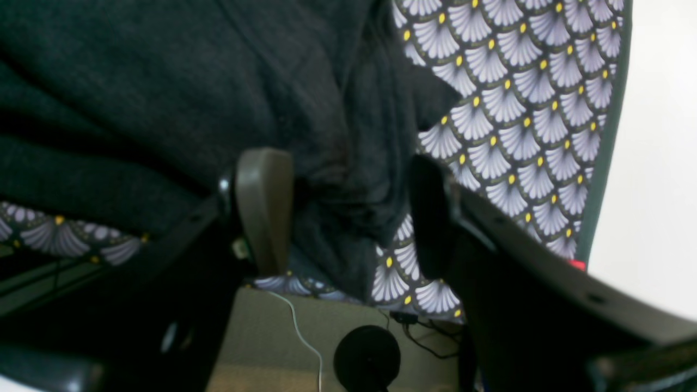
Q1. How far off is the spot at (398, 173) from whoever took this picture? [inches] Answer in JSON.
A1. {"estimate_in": 5.8}

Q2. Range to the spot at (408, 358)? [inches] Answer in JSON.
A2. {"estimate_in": 40.3}

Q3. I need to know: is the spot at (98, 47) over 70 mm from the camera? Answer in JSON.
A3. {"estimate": true}

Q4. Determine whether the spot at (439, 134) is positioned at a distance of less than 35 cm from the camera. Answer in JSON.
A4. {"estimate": true}

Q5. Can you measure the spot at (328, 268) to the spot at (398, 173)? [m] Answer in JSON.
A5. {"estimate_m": 0.062}

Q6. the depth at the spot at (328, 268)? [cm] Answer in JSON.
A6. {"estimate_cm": 16.0}

